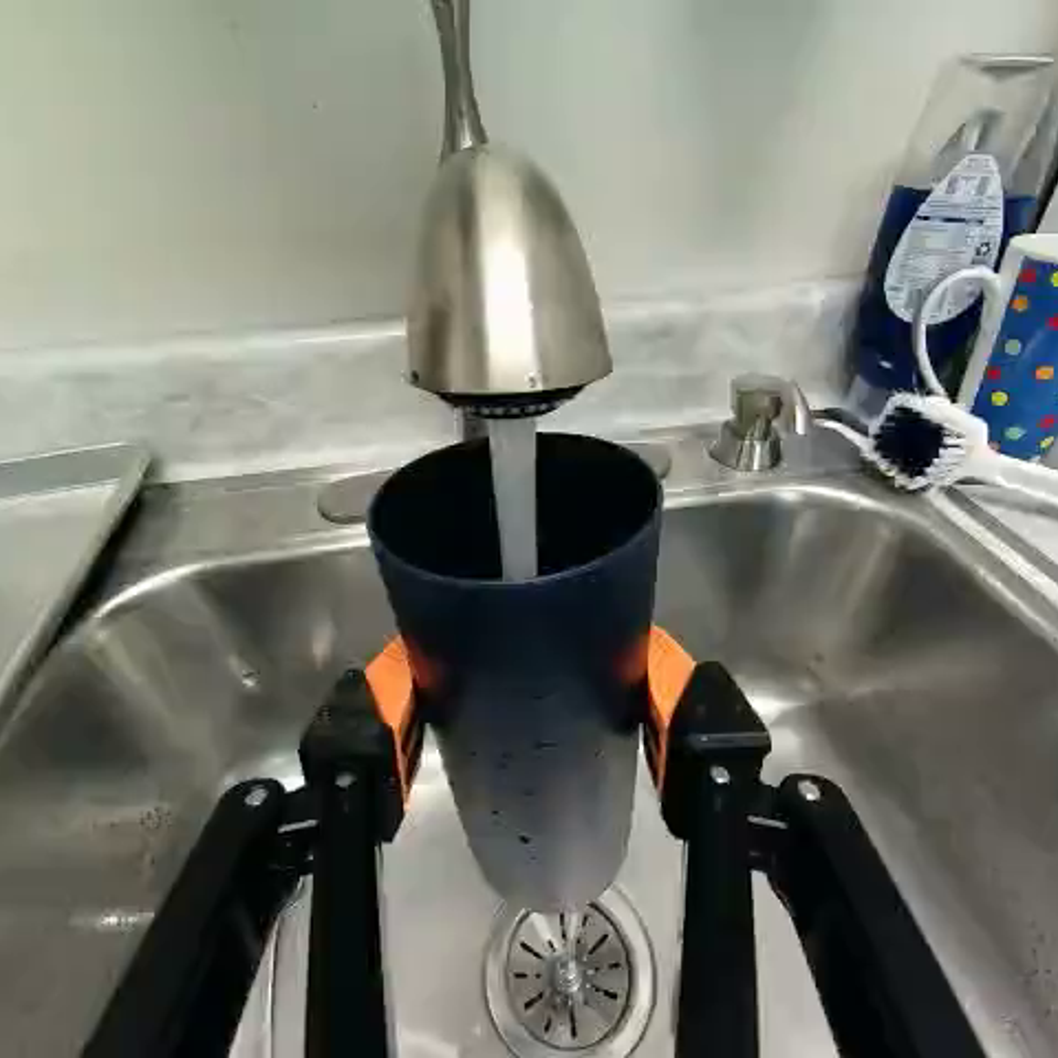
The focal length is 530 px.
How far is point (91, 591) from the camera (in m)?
0.319
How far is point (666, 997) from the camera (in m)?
0.334
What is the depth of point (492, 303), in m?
0.118
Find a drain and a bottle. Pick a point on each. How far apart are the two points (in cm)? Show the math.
Drain: pixel (567, 981), depth ≈ 34.2 cm
Bottle: pixel (979, 153), depth ≈ 33.2 cm
Gap across the image ≈ 60.5 cm
Depth gap = 34.2 - 33.2 = 1.0 cm
Distance = √(gap across the image² + depth gap²) = √(60.5² + 1.0²) = 60.5 cm
